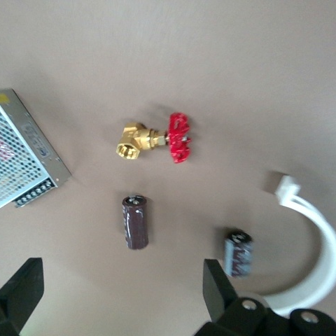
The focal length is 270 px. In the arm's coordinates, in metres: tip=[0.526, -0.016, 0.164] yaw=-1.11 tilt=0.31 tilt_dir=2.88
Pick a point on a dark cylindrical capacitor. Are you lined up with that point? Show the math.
Dark cylindrical capacitor: at (136, 221)
Going straight down, the gripper lands at: (161, 177)
Gap right in the image: about -0.027 m
Gap up in the image: about -0.049 m
Image right, in the arm's axes = (cos(yaw), sin(yaw)) = (cos(-1.11), sin(-1.11)) = (0.445, -0.896)
Image up, in the arm's axes = (-sin(yaw), cos(yaw)) = (0.896, 0.445)
Move = gap right * image right + gap up * image up = -0.027 * (0.445, -0.896) + (-0.049) * (0.896, 0.445) = (-0.056, 0.002) m
Target = tip + move = (0.526, -0.016) + (-0.056, 0.002) = (0.470, -0.014) m
Length of the move = sqrt((-0.056)^2 + 0.002^2) = 0.056 m
Lined up (within 0.02 m)? 0.056 >= 0.02, so no
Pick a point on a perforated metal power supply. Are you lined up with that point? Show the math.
Perforated metal power supply: at (5, 148)
Going straight down, the gripper lands at: (161, 177)
Gap right in the image: about -0.178 m
Gap up in the image: about 0.039 m
Image right, in the arm's axes = (cos(yaw), sin(yaw)) = (cos(-1.11), sin(-1.11)) = (0.445, -0.896)
Image up, in the arm's axes = (-sin(yaw), cos(yaw)) = (0.896, 0.445)
Move = gap right * image right + gap up * image up = -0.178 * (0.445, -0.896) + 0.039 * (0.896, 0.445) = (-0.044, 0.177) m
Target = tip + move = (0.526, -0.016) + (-0.044, 0.177) = (0.482, 0.161) m
Length of the move = sqrt((-0.044)^2 + 0.177^2) = 0.182 m
Lined up (within 0.02 m)? 0.182 >= 0.02, so no
